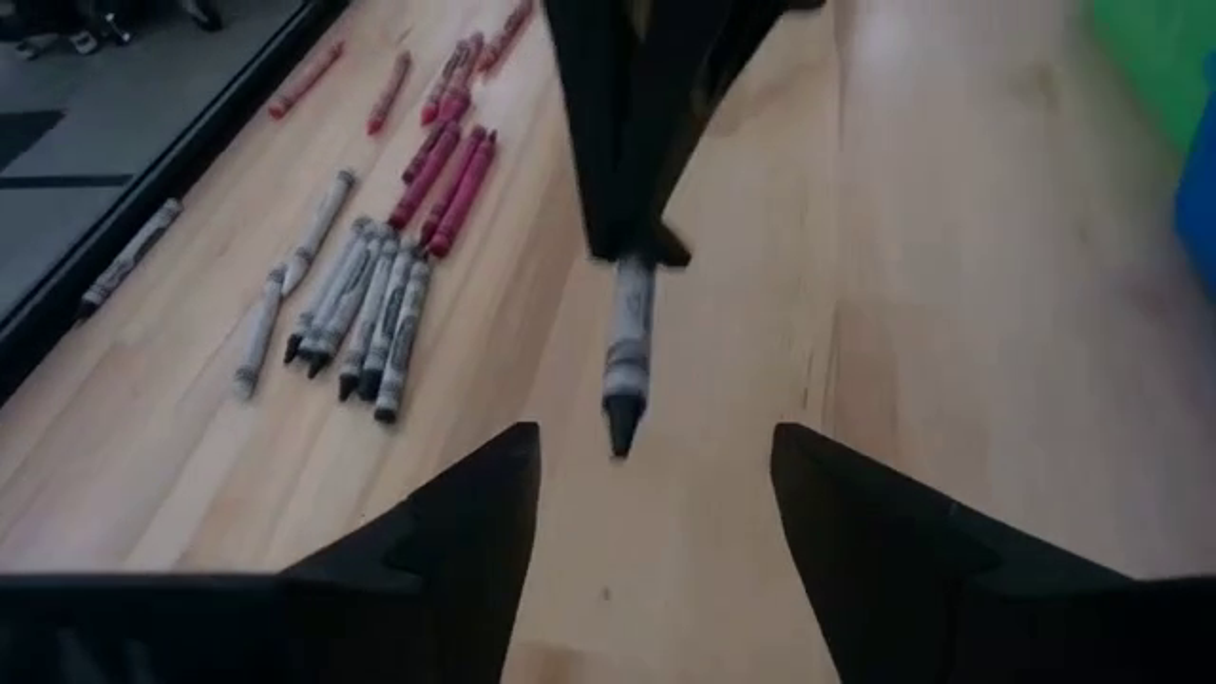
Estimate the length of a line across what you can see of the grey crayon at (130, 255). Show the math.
Physical span ≈ 8.7 cm
Endpoints: (78, 317), (177, 201)
Span in pixels = √((177 - 78)² + (317 - 201)²) = 153 px
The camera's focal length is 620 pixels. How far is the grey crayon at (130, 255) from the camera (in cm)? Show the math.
Depth = focal length · physical span / span in pixels = 620 · 8.7 / 153 = 35.3 cm
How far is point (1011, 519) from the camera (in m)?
0.176
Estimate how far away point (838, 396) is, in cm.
21.0
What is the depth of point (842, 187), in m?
0.267
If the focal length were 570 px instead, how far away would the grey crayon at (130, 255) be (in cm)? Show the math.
Depth = focal length · physical span / span in pixels = 570 · 8.7 / 153 = 32.4 cm
